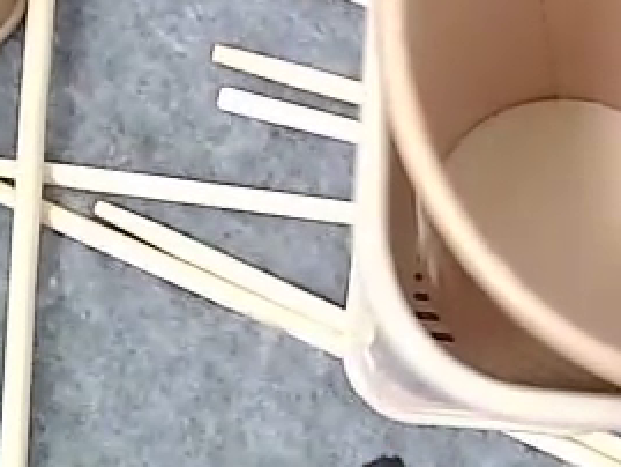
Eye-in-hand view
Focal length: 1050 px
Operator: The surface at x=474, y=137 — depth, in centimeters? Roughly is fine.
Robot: Approx. 18cm.
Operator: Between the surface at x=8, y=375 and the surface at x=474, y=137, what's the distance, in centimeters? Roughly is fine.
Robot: Approx. 13cm.
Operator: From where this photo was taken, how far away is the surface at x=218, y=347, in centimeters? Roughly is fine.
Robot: Approx. 26cm.
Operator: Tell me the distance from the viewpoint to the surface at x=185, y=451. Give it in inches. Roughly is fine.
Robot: Approx. 10in.
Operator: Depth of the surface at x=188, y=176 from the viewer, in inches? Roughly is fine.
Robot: Approx. 11in.
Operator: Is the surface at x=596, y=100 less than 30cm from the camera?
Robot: Yes.
